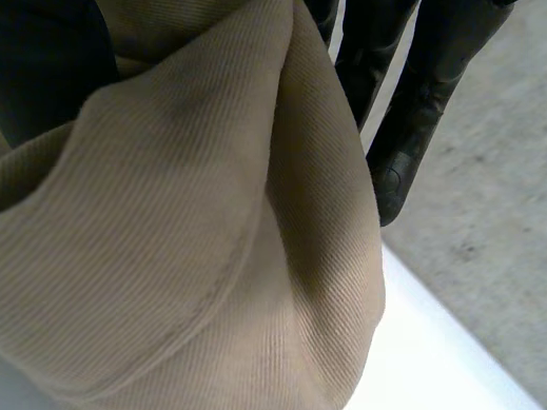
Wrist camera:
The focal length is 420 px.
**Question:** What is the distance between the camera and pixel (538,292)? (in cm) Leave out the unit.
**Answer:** 52.2

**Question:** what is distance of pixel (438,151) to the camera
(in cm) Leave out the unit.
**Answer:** 57.8

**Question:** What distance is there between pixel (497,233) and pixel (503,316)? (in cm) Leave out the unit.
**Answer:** 10.5

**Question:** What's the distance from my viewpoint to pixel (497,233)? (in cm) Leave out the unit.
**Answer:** 54.4

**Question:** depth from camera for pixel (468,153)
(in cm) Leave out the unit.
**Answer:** 56.2

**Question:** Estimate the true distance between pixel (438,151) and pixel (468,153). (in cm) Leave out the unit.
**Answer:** 3.6

